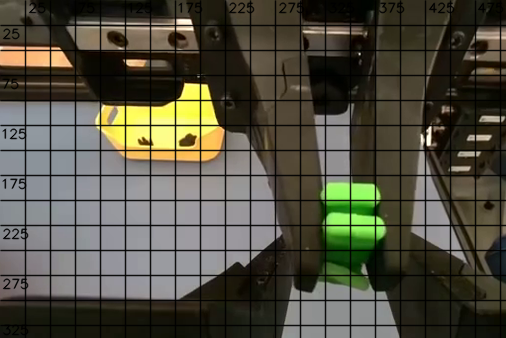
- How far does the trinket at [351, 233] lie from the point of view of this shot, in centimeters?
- The trinket at [351, 233] sits about 6.0cm away.
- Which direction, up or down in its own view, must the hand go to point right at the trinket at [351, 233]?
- Shift up, then it points at the trinket at [351, 233].
